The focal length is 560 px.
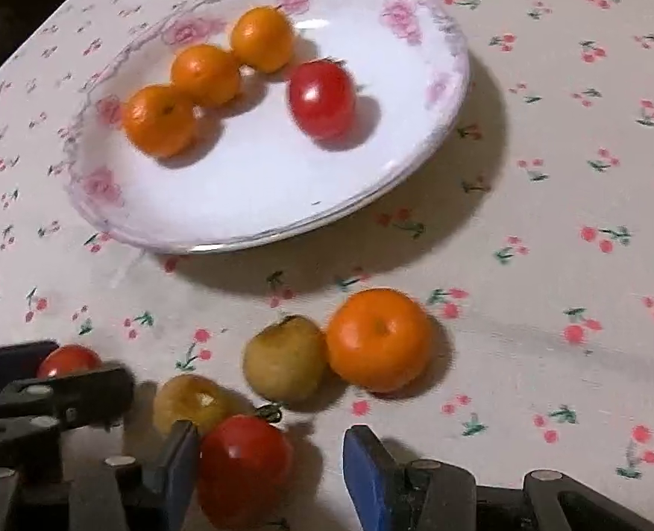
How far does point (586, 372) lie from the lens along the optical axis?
0.170 metres

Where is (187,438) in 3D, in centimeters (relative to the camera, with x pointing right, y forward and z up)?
(-3.2, 12.2, -4.0)

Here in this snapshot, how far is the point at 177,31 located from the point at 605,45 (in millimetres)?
230

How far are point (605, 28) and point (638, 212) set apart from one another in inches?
4.74

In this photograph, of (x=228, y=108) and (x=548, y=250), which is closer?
(x=548, y=250)

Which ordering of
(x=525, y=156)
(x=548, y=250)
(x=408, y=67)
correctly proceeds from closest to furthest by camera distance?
(x=548, y=250)
(x=525, y=156)
(x=408, y=67)

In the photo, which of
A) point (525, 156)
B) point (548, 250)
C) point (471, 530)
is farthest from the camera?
point (525, 156)

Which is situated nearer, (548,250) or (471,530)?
(471,530)

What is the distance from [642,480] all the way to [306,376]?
0.116 metres

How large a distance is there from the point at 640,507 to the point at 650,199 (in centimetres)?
11.9

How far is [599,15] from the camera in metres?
0.254

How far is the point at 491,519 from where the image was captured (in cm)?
8.7

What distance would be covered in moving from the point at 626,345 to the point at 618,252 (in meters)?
0.038

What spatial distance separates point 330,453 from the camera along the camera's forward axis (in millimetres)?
176

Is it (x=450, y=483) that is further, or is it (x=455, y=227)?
(x=455, y=227)

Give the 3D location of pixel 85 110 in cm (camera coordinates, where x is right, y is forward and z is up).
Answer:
(-12.0, 25.4, 8.1)

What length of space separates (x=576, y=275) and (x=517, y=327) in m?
0.032

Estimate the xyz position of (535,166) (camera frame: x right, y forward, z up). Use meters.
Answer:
(0.087, 0.218, 0.042)

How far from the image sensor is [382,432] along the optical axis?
0.579ft

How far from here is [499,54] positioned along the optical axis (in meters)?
0.258

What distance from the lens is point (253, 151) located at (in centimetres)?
24.9

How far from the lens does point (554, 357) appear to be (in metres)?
0.176

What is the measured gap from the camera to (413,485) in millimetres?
99
